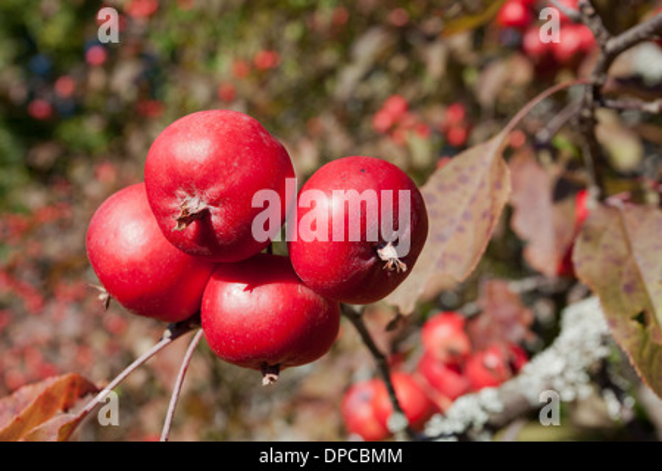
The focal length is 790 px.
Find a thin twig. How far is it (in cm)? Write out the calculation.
Location: (378, 362)
Endpoints: (346, 305), (415, 437)
Size in the image = sqrt((415 - 346)**2 + (437 - 305)**2) = 149 px
Physical size ~ 3.7 cm
Distance from the camera = focal length * physical size / size in the image = 790 * 3.7 / 149 = 19.6 cm
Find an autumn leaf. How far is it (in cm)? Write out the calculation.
Location: (462, 214)
Endpoints: (403, 314), (559, 84)
Size in the image = sqrt((559 - 403)**2 + (314 - 84)**2) = 278 px
Physical size ~ 7.1 cm
Distance from the camera = focal length * physical size / size in the image = 790 * 7.1 / 278 = 20.2 cm
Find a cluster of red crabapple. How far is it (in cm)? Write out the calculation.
Location: (225, 256)
Endpoints: (90, 224), (414, 262)
Size in the image = sqrt((414 - 90)**2 + (262 - 224)**2) = 326 px
Physical size ~ 6.6 cm
Distance from the camera = focal length * physical size / size in the image = 790 * 6.6 / 326 = 16.0 cm
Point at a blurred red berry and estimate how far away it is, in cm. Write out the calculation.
Location: (362, 411)
Endpoints: (356, 383), (369, 440)
Size in the image = sqrt((369 - 356)**2 + (440 - 383)**2) = 58 px
Physical size ~ 2.2 cm
Distance from the camera = focal length * physical size / size in the image = 790 * 2.2 / 58 = 30.0 cm
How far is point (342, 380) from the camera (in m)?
0.338
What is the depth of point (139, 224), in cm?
16.8
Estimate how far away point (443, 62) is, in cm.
36.6
